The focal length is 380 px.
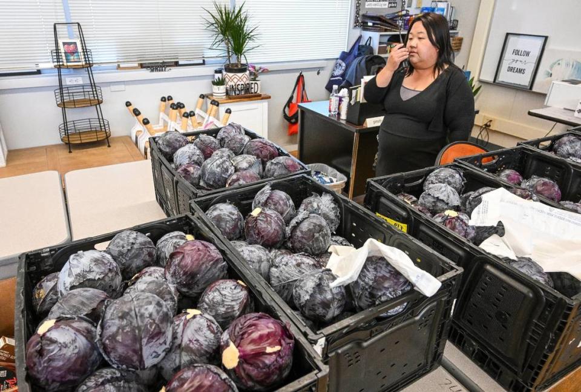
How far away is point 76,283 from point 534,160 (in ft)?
5.92

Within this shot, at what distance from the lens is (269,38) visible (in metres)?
4.52

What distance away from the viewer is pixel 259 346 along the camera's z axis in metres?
0.66

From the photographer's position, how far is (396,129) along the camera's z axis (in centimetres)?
206

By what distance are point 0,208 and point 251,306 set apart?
141 centimetres

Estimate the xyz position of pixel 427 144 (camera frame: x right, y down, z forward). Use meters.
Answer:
(0.73, -0.28, 2.05)

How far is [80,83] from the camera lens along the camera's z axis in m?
3.41

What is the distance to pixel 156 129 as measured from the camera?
11.5 feet

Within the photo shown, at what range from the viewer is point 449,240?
3.58 feet

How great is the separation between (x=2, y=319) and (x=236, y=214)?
0.83 meters

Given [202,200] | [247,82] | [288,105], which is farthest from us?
[288,105]

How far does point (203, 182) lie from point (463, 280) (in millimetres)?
924

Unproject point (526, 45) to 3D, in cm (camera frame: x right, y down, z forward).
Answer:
(277, -177, 450)

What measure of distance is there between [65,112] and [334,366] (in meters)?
3.57

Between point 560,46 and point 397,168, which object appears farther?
point 560,46

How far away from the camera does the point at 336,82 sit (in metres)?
4.73

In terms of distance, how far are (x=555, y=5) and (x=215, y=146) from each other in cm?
449

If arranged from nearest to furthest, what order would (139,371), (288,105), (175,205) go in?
(139,371), (175,205), (288,105)

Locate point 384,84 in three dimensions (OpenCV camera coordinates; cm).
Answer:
(51, -60, 206)

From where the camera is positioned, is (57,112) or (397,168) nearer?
(397,168)

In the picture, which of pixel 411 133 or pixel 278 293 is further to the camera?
pixel 411 133

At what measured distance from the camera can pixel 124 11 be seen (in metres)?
3.55

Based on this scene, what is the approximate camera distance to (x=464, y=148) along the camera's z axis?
184cm
